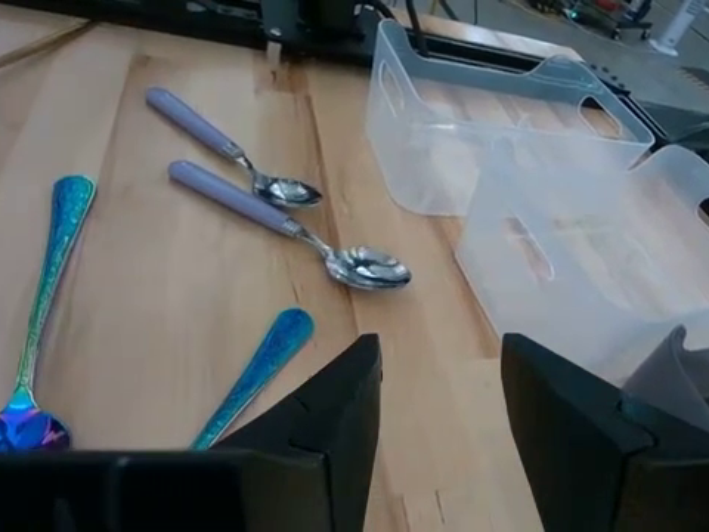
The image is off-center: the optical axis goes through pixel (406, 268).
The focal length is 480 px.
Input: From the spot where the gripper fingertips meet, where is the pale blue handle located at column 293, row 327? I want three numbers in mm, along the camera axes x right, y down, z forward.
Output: -67, 12, 137
